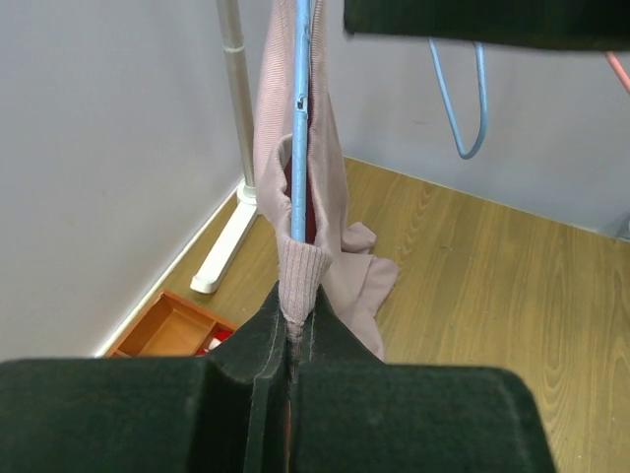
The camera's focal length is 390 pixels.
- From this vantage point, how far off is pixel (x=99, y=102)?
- Its depth is about 38.0 cm.
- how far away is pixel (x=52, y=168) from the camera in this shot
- That's 35.8 cm.
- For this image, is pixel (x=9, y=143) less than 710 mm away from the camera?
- Yes.
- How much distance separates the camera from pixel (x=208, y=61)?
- Approximately 50.0 cm.
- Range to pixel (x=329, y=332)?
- Pixel (x=329, y=332) sits about 9.3 cm away.
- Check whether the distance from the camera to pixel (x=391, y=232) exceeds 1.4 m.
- No.
